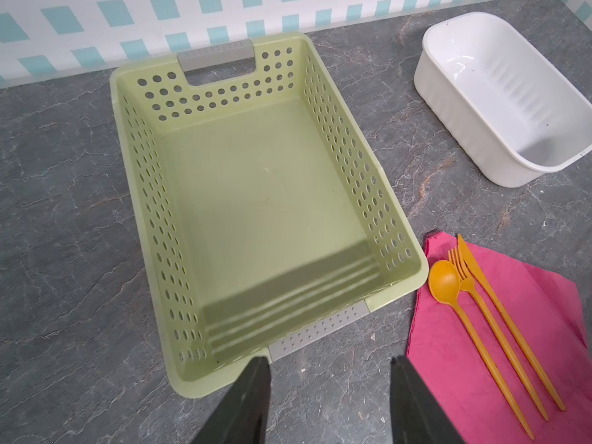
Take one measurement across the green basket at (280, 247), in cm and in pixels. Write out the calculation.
Actual size ≈ 21.4 cm
Opposite edges: (139, 235), (387, 181)
Size in pixels = √((387 − 139)² + (235 − 181)²) = 254 px
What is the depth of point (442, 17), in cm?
51.1
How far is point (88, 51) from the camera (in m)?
0.39
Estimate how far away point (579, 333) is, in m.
0.31
